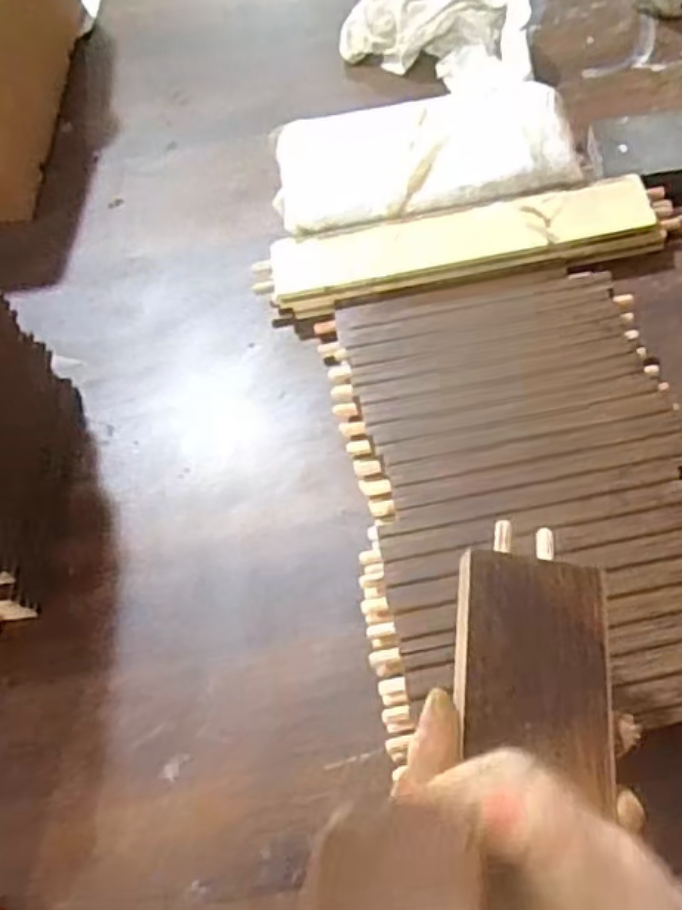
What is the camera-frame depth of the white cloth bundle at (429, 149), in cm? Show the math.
Opposite edges: (280, 183), (573, 134)
Physical span across the line of sight ≈ 24.0 cm
Apparent span = √((573 − 280)² + (183 − 134)²) = 297 px
Focal length ≈ 830 px
Depth = focal length × physical span / apparent span = 830 × 24.0 / 297 = 67.1 cm
